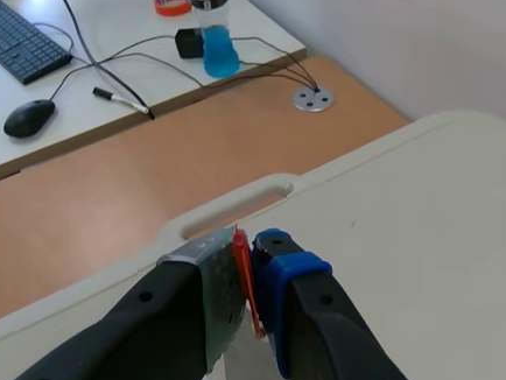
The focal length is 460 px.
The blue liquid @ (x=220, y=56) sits 86.5 centimeters from the camera.
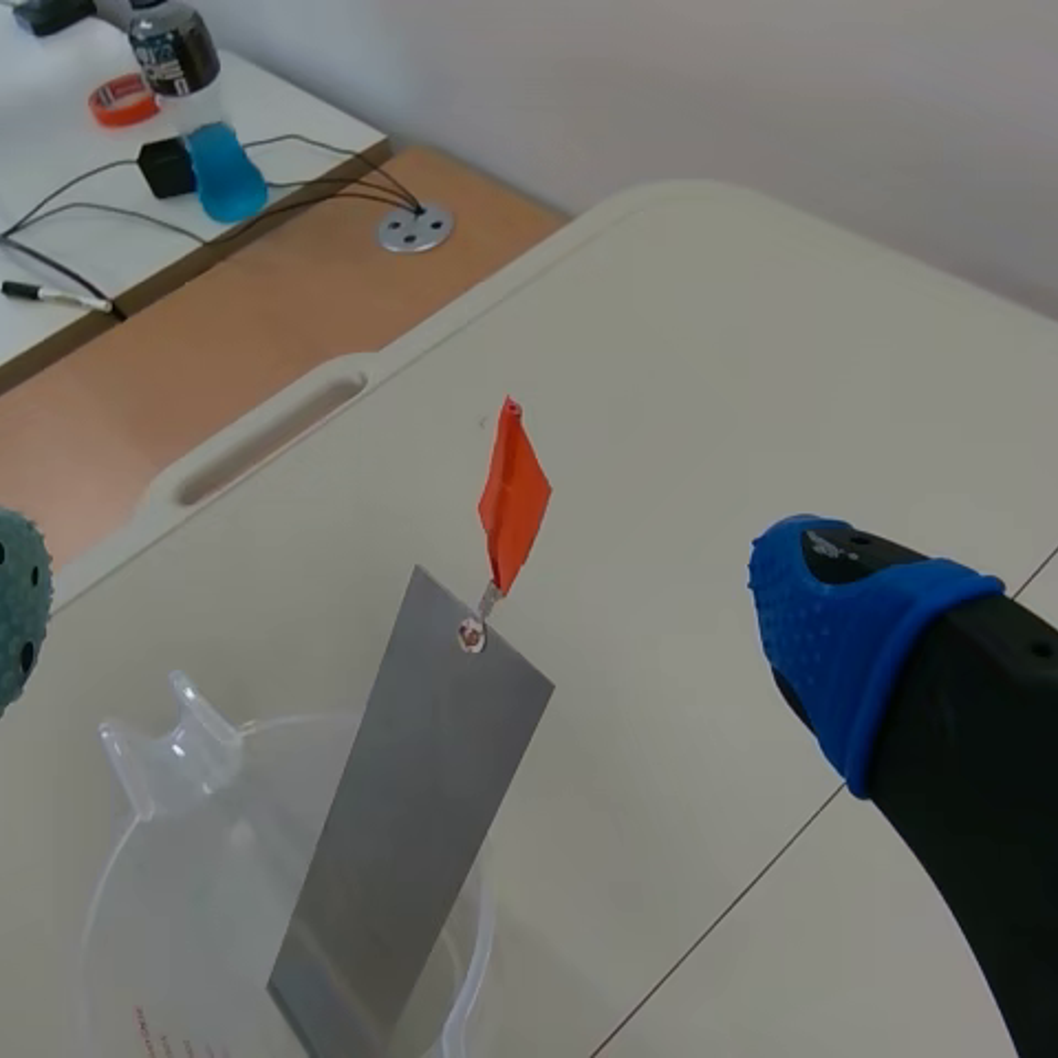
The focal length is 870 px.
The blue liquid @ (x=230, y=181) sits 86.2 centimeters from the camera.
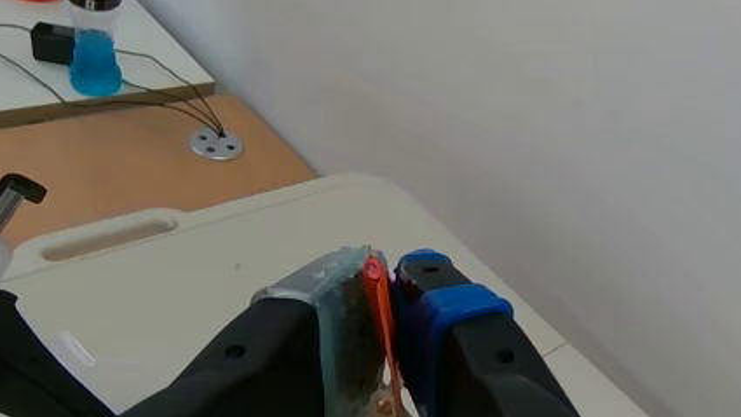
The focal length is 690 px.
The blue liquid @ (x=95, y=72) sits 98.1 centimeters from the camera.
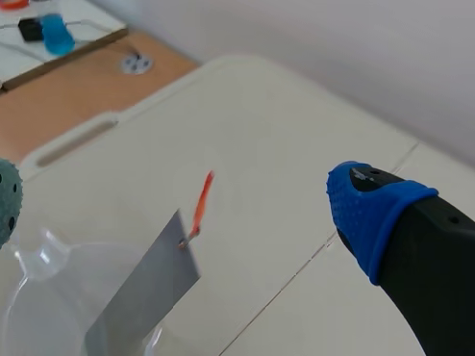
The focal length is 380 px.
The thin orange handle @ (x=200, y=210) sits 35.4 centimeters from the camera.
